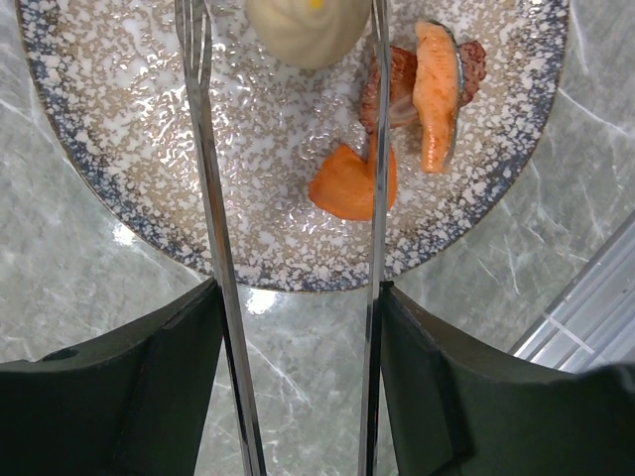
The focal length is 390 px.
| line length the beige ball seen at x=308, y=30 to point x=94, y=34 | 10.7 centimeters. |
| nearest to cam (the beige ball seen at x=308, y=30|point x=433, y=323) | Point x=433, y=323. |
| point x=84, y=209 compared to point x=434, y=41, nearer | Point x=434, y=41. |
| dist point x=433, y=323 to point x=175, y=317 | 6.7 centimeters. |
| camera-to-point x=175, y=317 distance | 10.0 centimeters. |
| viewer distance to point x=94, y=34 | 18.8 centimeters. |
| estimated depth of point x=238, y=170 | 22.3 centimeters. |
